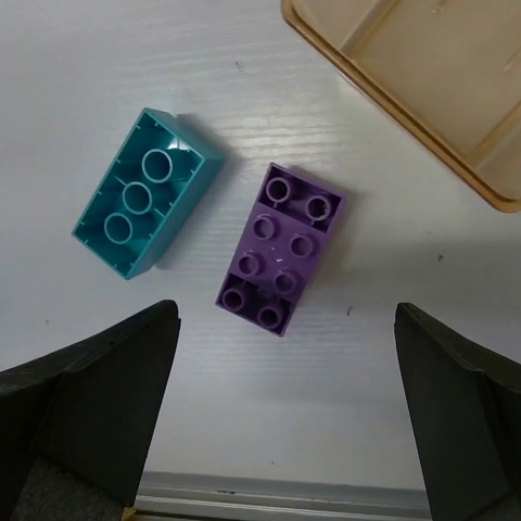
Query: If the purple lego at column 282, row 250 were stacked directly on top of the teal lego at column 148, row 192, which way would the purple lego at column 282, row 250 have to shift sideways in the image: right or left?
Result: left
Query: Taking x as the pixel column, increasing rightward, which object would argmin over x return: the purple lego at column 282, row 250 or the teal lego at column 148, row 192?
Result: the teal lego
